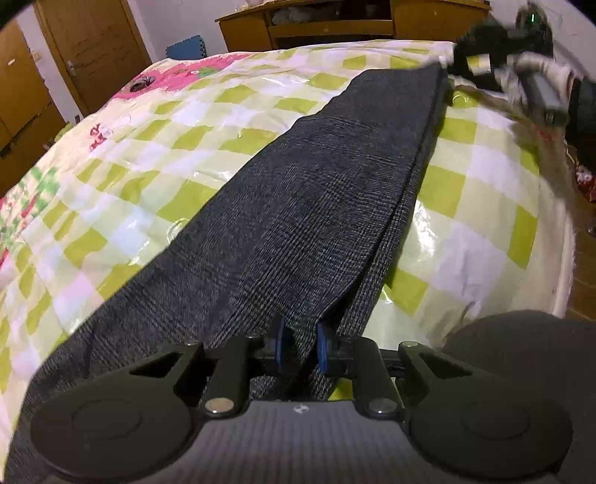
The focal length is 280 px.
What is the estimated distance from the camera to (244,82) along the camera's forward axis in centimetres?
43.1

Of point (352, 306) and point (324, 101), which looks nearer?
point (352, 306)

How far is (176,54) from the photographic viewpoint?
191.0 centimetres

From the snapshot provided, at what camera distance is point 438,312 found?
16.0 centimetres

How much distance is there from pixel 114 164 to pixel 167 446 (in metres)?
0.50

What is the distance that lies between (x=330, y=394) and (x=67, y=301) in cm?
28.5

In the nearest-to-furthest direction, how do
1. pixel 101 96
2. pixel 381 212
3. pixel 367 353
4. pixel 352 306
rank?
pixel 367 353 → pixel 352 306 → pixel 381 212 → pixel 101 96

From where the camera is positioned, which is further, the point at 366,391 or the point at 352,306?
the point at 352,306

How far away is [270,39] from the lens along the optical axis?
42.51 inches

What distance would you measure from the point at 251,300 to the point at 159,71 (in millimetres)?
1288

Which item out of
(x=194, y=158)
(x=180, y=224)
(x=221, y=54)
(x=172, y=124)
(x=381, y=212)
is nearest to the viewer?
(x=381, y=212)

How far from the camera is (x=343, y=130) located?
27.2 cm

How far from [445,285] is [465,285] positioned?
0.051 ft

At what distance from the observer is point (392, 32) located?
0.75 m

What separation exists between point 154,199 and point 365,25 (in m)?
1.07

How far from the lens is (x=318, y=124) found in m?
0.29

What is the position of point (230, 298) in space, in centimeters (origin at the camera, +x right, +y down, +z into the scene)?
(-4.6, 2.5, 18.3)

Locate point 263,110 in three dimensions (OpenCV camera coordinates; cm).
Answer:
(-5.1, -21.6, 36.0)

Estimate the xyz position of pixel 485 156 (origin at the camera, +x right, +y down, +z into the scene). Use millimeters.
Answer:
(186, -103, 218)

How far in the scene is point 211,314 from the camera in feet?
0.60

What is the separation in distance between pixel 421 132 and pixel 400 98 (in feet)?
0.30

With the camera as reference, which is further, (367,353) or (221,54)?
(221,54)

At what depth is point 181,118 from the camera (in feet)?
1.34
